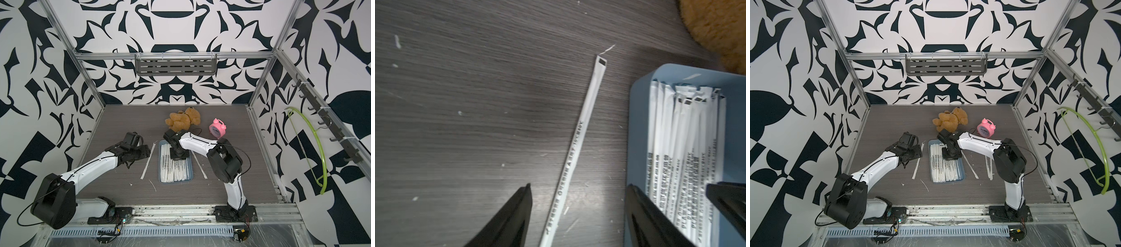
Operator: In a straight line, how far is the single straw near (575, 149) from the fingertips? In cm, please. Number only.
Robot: 7.0
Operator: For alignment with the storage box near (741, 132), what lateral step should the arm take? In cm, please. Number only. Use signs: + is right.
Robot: +23.1
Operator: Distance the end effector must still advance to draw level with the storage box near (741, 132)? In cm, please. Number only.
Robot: 11.2
